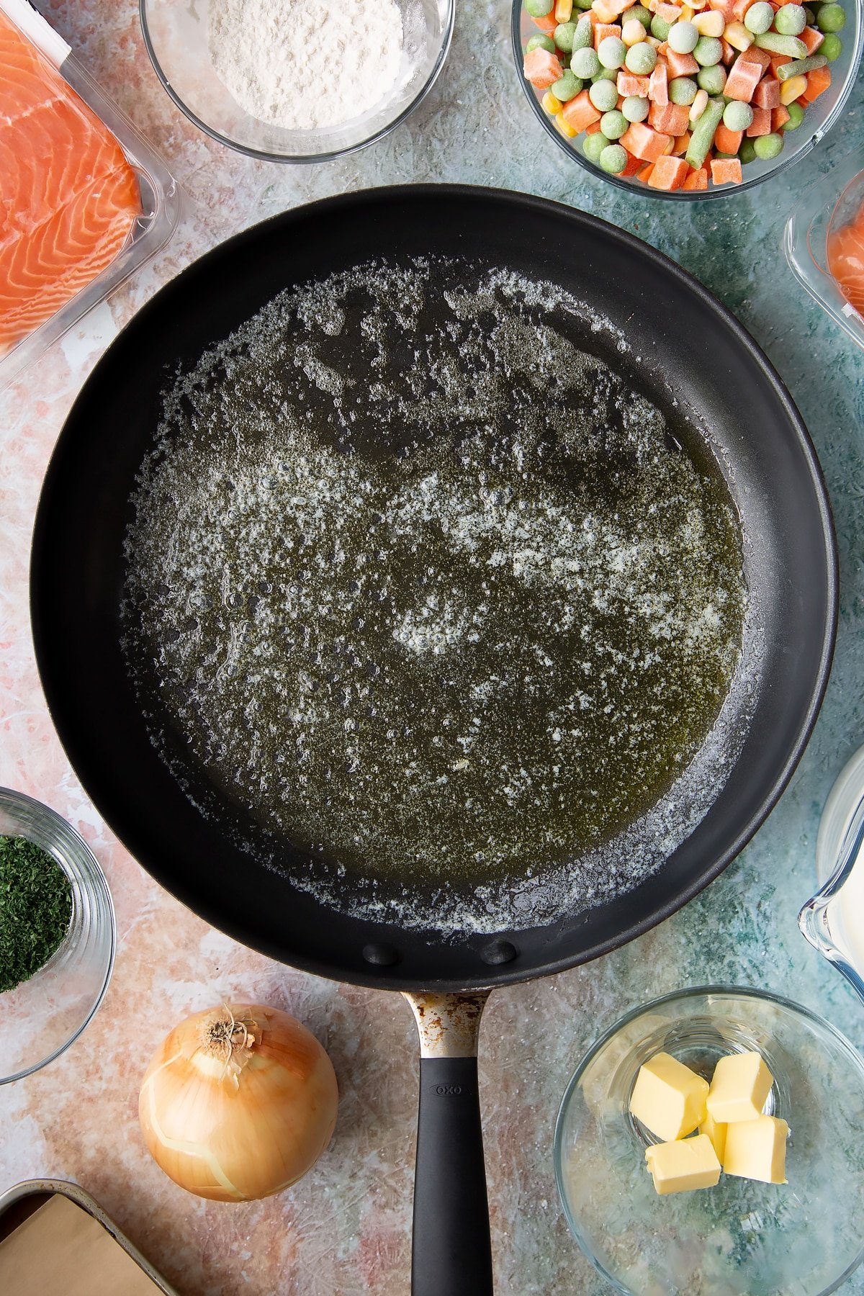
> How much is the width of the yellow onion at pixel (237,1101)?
7.7 cm
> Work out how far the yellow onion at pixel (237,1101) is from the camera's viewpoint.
41.7 cm
